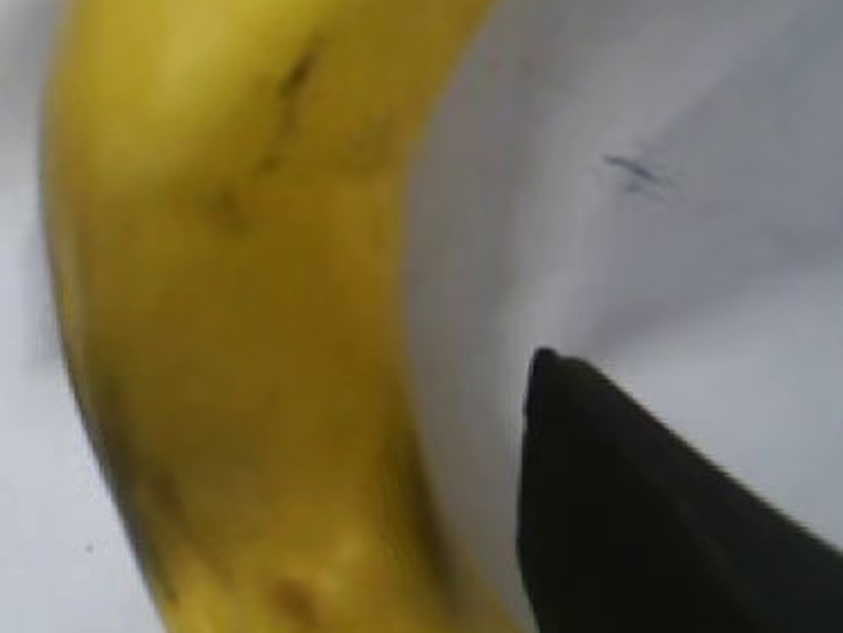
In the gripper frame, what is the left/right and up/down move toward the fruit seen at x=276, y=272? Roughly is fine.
0 centimetres right, 3 centimetres up.
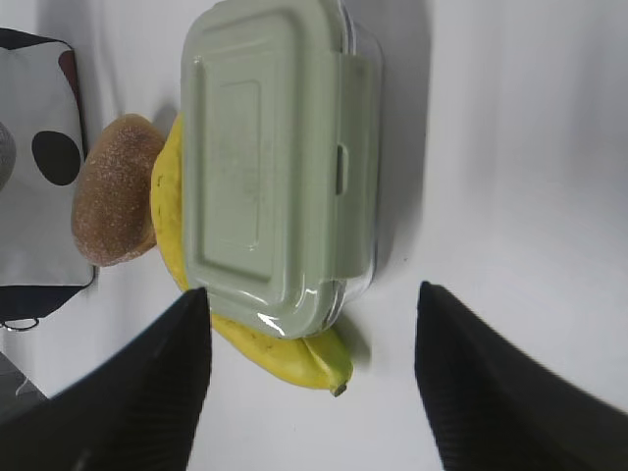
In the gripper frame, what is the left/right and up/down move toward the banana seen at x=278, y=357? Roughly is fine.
2 centimetres left, 9 centimetres down.
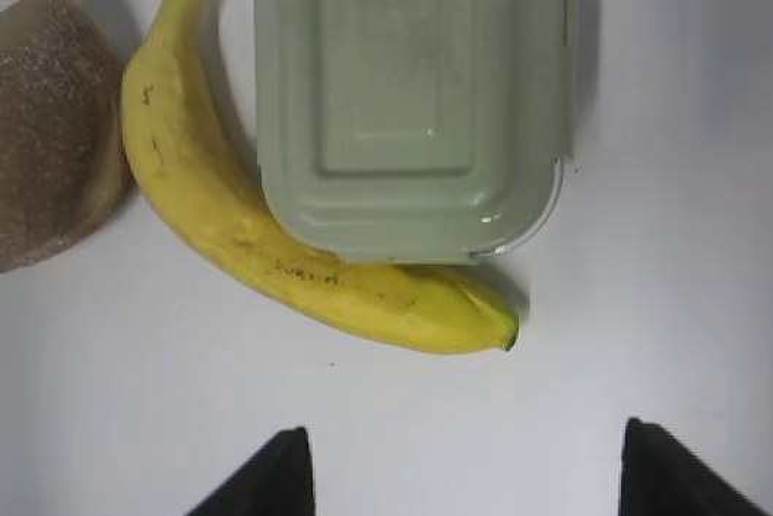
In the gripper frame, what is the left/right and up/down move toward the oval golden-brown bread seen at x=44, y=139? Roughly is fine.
15 centimetres left, 2 centimetres up.
